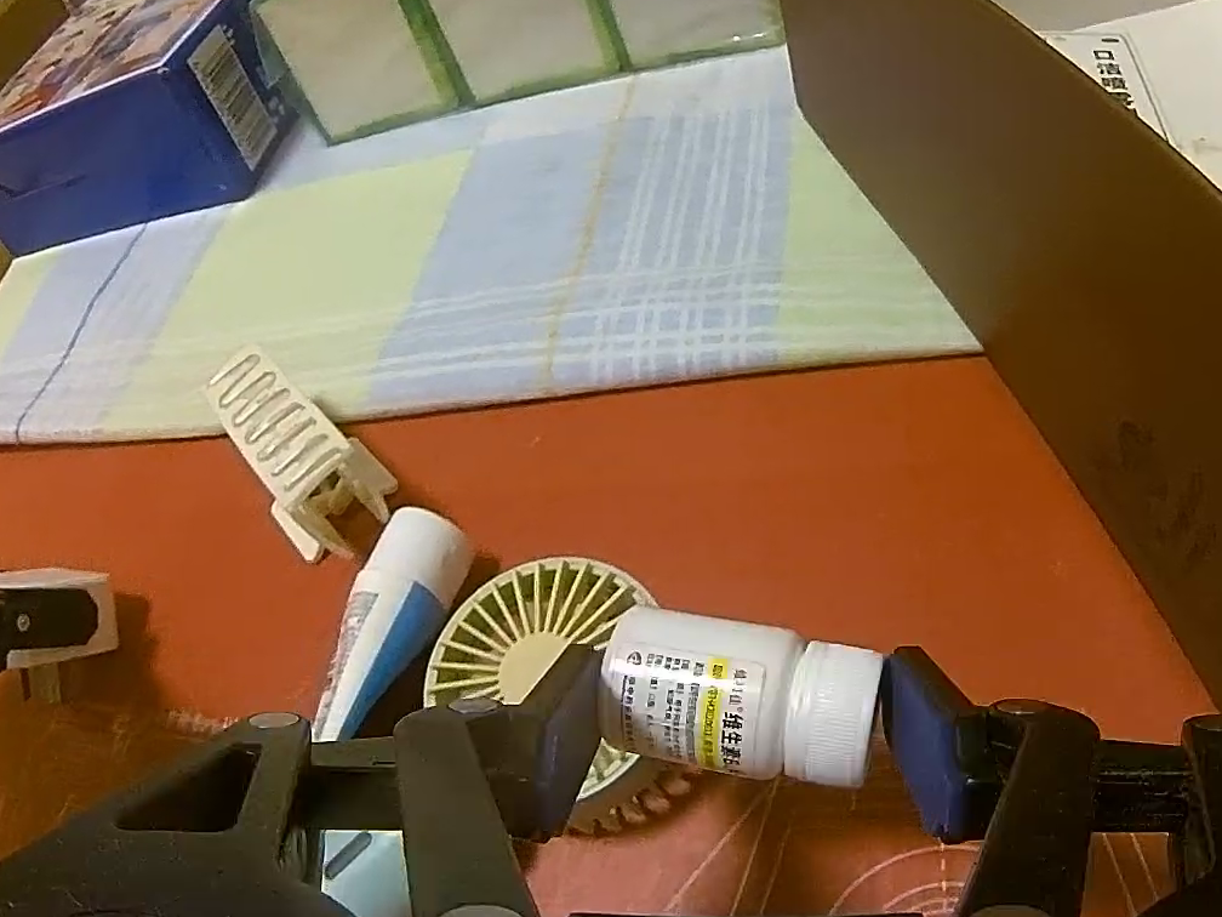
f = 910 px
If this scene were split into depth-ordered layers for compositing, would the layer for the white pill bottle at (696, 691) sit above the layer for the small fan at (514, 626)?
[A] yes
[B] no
A
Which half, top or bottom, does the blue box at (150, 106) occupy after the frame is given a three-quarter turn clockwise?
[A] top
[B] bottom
B
